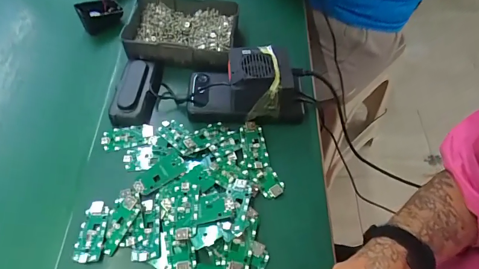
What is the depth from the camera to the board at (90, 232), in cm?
37.1
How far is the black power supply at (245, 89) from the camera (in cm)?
43.7
